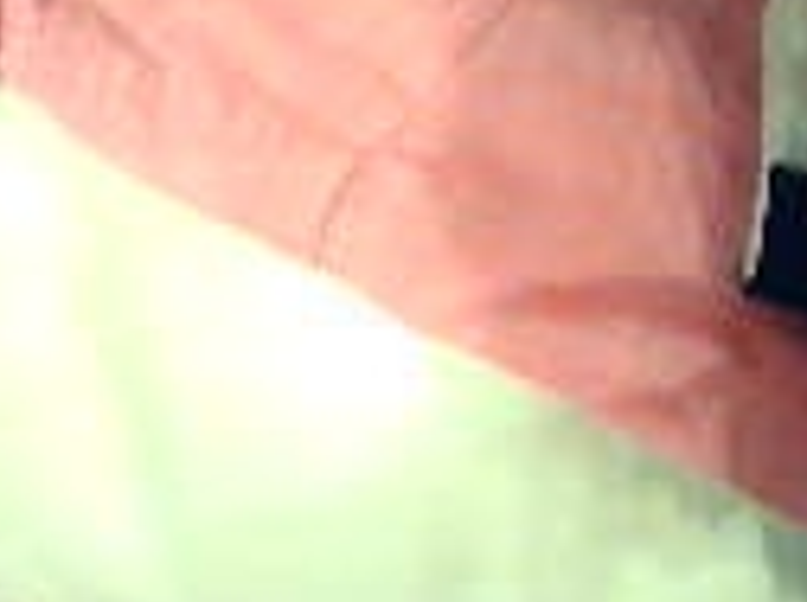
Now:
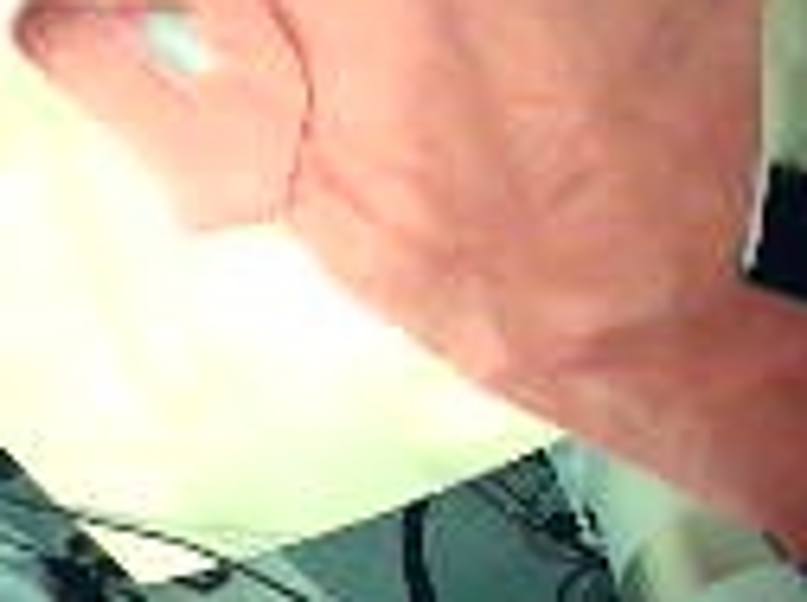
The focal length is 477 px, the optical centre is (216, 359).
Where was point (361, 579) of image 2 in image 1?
out of view
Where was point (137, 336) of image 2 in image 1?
[47, 512]
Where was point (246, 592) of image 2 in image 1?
out of view
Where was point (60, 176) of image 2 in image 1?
out of view
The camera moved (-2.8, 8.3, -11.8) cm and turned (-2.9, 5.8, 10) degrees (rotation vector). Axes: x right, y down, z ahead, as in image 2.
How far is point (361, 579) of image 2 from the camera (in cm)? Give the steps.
Same point in image 1: out of view, so can't triangulate
Estimated depth ≈ 57.8 cm
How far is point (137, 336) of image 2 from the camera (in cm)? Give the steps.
Same point in image 1: (47, 512)
Lens distortion: too large to triangulate
Estimated depth ≈ 30.3 cm
